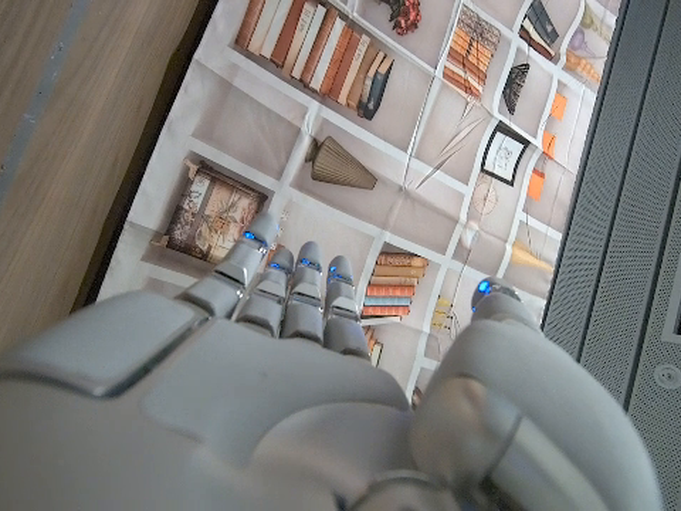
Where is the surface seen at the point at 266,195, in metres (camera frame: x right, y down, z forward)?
(-0.124, -0.094, 0.550)

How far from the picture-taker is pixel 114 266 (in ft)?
1.580

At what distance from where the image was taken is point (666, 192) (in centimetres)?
111.7

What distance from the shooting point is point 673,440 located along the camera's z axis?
2.907 feet

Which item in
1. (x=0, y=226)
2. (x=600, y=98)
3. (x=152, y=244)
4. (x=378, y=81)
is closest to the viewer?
(x=0, y=226)

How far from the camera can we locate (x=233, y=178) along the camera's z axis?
1.751 feet

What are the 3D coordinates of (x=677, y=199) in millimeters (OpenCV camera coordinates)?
(1256, -193, 1078)

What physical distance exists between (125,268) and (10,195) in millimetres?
201

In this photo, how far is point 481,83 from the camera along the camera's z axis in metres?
0.656

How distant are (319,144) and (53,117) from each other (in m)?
0.341

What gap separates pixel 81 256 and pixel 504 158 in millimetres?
774

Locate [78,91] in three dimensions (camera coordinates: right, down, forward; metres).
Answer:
(-0.254, -0.148, 0.333)

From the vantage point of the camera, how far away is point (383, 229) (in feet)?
1.995

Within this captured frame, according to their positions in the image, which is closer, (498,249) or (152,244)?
(152,244)

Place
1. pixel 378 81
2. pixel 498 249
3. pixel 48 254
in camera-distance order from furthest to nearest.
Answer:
pixel 498 249, pixel 378 81, pixel 48 254

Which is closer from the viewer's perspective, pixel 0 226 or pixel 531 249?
pixel 0 226

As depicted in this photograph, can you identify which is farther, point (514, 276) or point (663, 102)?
point (663, 102)

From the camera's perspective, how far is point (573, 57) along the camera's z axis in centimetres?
72.9

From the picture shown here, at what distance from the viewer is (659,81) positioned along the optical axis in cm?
127.4

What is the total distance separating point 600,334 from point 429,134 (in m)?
1.133

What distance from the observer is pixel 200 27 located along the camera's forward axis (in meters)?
0.522

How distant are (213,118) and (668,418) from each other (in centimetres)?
146.9

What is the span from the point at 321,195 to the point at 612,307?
1.282m
